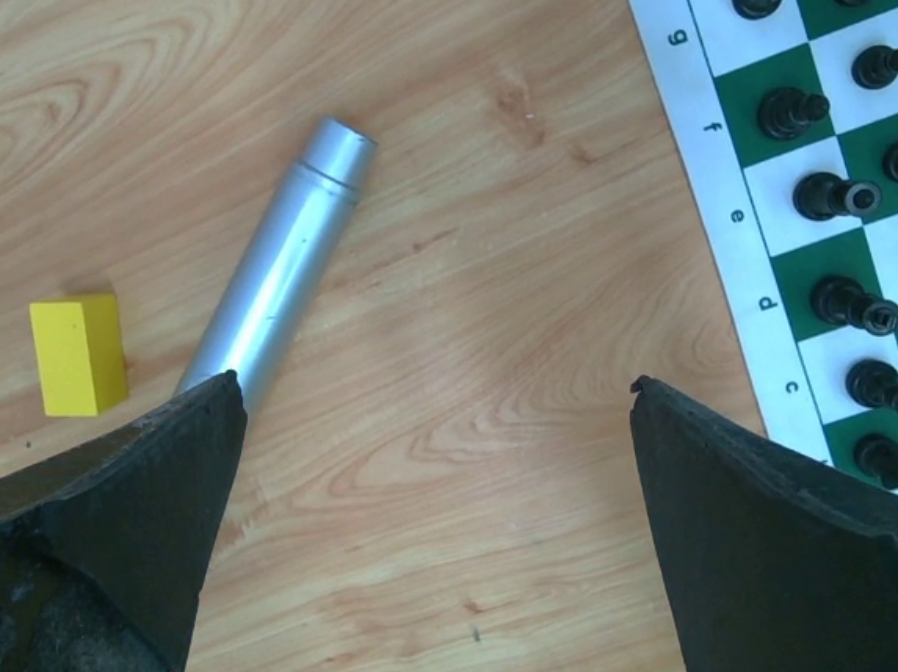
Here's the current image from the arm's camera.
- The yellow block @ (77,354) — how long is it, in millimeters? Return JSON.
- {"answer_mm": 52}
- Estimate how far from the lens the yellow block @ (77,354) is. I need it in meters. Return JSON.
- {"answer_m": 0.285}
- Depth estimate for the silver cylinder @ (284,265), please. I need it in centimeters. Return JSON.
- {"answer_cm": 26.5}
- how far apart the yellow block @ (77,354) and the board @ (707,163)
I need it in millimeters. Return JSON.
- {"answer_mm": 270}
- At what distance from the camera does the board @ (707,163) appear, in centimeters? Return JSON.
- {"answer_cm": 26.6}
